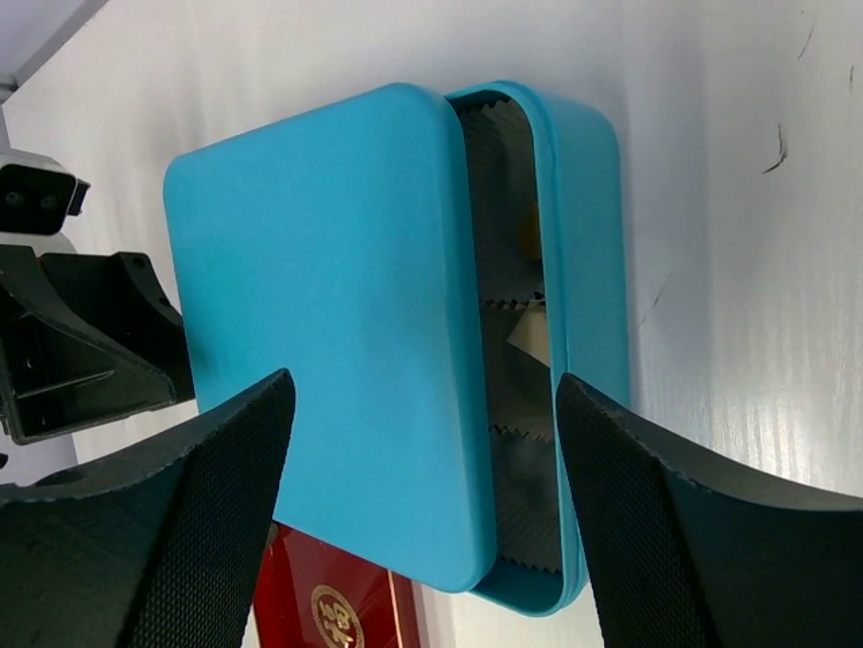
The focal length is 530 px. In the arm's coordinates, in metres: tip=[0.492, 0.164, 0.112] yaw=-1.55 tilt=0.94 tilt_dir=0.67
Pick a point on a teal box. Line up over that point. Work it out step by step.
Teal box: at (358, 253)
Spot straight below the gripper: (540, 347)
Error right in the picture ≈ -0.054 m
Error up in the picture ≈ 0.035 m
Picture right, in the arm's axes = (cos(yaw), sin(yaw)) = (cos(-1.55), sin(-1.55)) = (0.021, -1.000)
Picture up, in the arm's axes = (-sin(yaw), cos(yaw)) = (1.000, 0.021)
Move = error right * picture right + error up * picture up = -0.054 * (0.021, -1.000) + 0.035 * (1.000, 0.021) = (0.034, 0.055) m
Goal = tip + move = (0.492, 0.164) + (0.034, 0.055) = (0.526, 0.219) m
Length of the move = sqrt(0.034^2 + 0.055^2) = 0.065 m
Lined up before moving (within 0.02 m)? 0.065 >= 0.02, so no
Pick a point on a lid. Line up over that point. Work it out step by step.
Lid: at (321, 239)
Spot straight below the gripper: (540, 347)
Error right in the picture ≈ -0.074 m
Error up in the picture ≈ 0.041 m
Picture right, in the arm's axes = (cos(yaw), sin(yaw)) = (cos(-1.55), sin(-1.55)) = (0.021, -1.000)
Picture up, in the arm's axes = (-sin(yaw), cos(yaw)) = (1.000, 0.021)
Move = error right * picture right + error up * picture up = -0.074 * (0.021, -1.000) + 0.041 * (1.000, 0.021) = (0.039, 0.075) m
Goal = tip + move = (0.492, 0.164) + (0.039, 0.075) = (0.531, 0.239) m
Length of the move = sqrt(0.039^2 + 0.075^2) = 0.085 m
Lined up before moving (within 0.02 m)? 0.085 >= 0.02, so no
